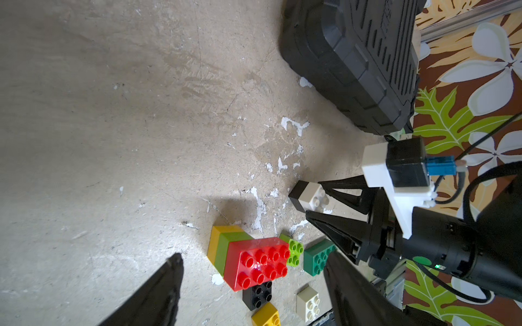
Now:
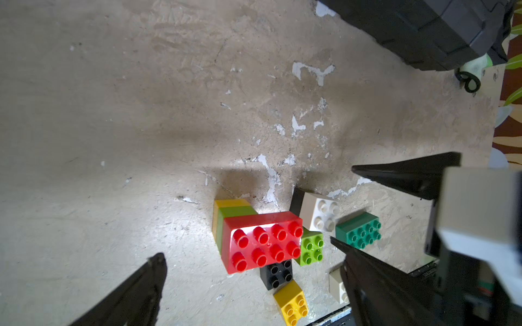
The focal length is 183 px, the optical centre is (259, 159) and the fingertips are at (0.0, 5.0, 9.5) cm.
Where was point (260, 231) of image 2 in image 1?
[261, 253]
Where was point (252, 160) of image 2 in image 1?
[246, 191]
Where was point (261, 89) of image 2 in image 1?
[258, 135]
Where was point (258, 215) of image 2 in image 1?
[256, 239]
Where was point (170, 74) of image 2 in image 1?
[192, 116]
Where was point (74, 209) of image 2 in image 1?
[84, 232]
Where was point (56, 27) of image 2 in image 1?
[106, 69]
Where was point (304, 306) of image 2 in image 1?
[278, 325]
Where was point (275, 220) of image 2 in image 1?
[270, 244]
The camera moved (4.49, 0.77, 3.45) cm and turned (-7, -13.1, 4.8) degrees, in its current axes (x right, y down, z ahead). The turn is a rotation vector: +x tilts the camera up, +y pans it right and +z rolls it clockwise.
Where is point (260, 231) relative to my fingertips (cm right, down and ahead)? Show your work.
Same point in image 1: (261, 253)
Lens distortion: small
With the camera's turn undone = (261, 253) rotated by (7, 13.1, -4.8) degrees = (309, 227)
Parallax in x = 309 - 260 = 49 px
Pixels from centre = 309 - 259 = 50 px
Depth = (focal length · move right - pixels from centre · move ahead) / parallax = (183 · 4.49 - 50 · 3.45) / 49 = (821.67 - 172.5) / 49 = 649.17 / 49 = 13.2 cm
Right of the camera ≈ 0.1 cm
Down from the camera ≈ 4.9 cm
From the fingertips = (right, down, depth) - fingertips = (0.1, 4.9, 13.2) - (0.0, 5.0, 9.5) = (0.1, -0.1, 3.7) cm
Would the fingertips close on that exact spot? no
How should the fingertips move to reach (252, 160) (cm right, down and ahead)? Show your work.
Same point in image 1: (246, 191)
Lens distortion: small
With the camera's turn undone = (246, 191) rotated by (7, 13.1, -4.8) degrees = (290, 168)
Parallax in x = 290 - 252 = 38 px
Pixels from centre = 290 - 259 = 31 px
Depth = (focal length · move right - pixels from centre · move ahead) / parallax = (183 · 4.49 - 31 · 3.45) / 38 = (821.67 - 106.95) / 38 = 714.72 / 38 = 18.8 cm
Right of the camera = (x - centre x) · depth / focal length = (252 - 259) · 18.8 / 183 = -0.7 cm
Down from the camera = (y - centre y) · depth / focal length = (160 - 159) · 18.8 / 183 = 0.1 cm
From the fingertips = (right, down, depth) - fingertips = (-0.7, 0.1, 18.8) - (0.0, 5.0, 9.5) = (-0.7, -4.9, 9.3) cm
Would the fingertips close on that exact spot? no
